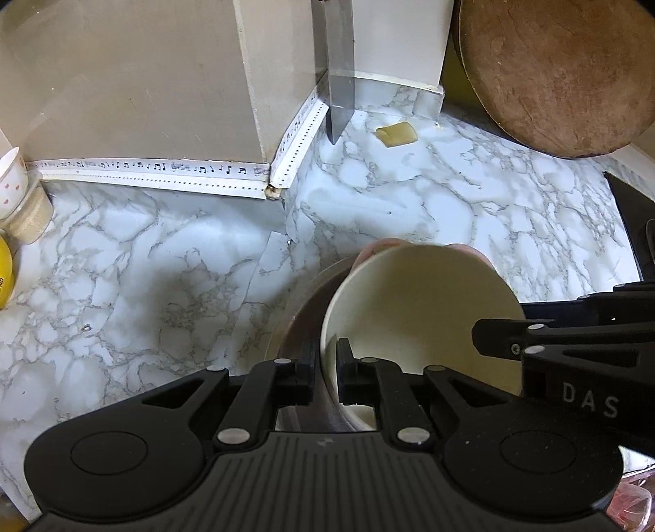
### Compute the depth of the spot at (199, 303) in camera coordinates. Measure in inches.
10.2 inches.

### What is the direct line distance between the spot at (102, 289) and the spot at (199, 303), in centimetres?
12.7 centimetres.

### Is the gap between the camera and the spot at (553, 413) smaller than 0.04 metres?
No.

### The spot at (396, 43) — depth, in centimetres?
30.7 centimetres.

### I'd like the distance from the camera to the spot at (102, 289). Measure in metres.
0.267 metres.

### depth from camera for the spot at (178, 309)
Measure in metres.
0.256 metres.

